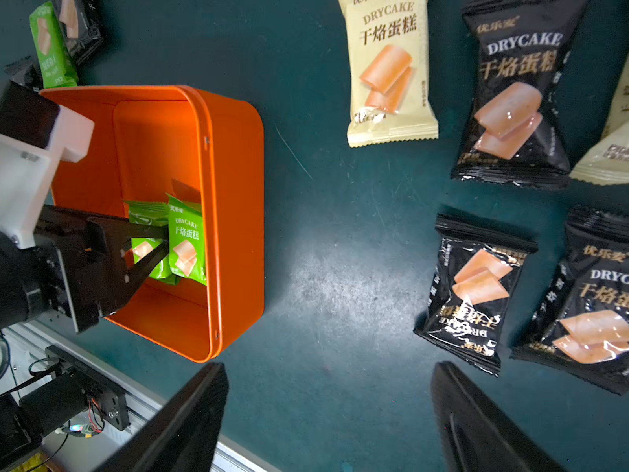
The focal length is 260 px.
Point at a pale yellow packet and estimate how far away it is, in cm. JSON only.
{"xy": [387, 28], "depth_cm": 14.8}
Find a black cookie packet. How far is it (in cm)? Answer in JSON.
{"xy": [481, 256], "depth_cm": 15.2}
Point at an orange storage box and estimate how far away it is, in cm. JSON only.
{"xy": [177, 138], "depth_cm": 24.6}
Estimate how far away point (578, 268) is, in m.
0.136
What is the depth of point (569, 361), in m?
0.149
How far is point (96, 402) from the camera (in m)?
0.411
